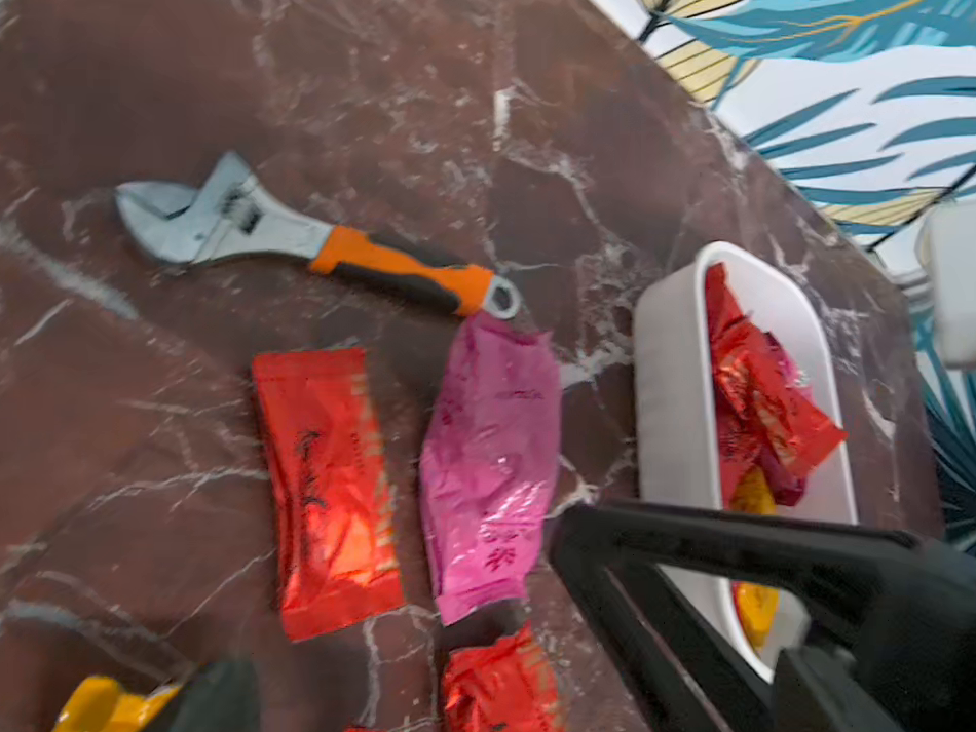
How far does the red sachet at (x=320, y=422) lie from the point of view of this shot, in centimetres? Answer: Looks like 29.6 cm.
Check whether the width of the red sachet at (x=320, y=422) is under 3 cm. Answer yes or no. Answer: no
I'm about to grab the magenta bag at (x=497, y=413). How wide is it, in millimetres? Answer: Around 63 mm across.
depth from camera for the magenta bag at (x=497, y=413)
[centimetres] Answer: Somewhere near 32.4 cm.
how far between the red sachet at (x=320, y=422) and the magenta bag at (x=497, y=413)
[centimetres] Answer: Roughly 8.1 cm.
